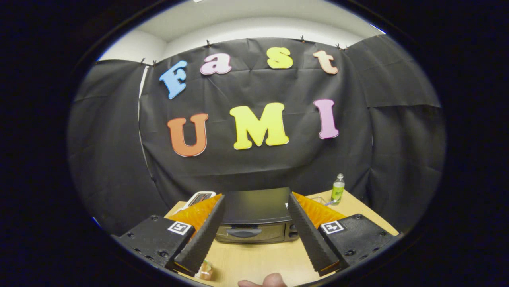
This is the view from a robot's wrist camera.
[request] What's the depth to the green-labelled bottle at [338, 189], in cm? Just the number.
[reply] 53.1
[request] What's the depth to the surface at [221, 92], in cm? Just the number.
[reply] 75.2
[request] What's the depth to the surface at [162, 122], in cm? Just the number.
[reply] 72.9
